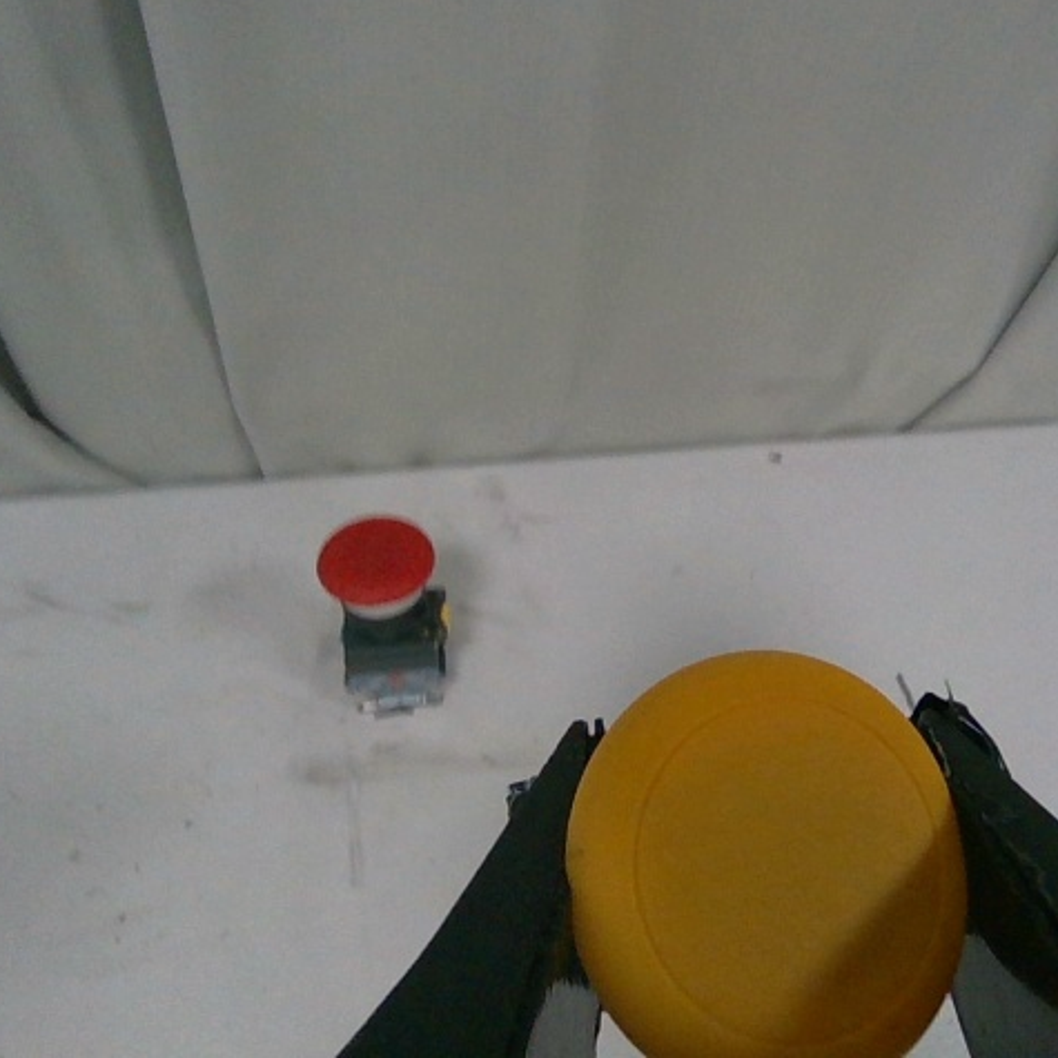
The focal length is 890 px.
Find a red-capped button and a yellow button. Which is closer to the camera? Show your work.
Red-capped button: at (375, 562), depth ≈ 29.5 cm
Yellow button: at (767, 878), depth ≈ 7.1 cm
Comparison: 7.1 < 29.5
Closer to the camera: yellow button
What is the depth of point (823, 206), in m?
0.33
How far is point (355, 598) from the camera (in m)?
0.29
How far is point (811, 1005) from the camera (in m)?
0.07
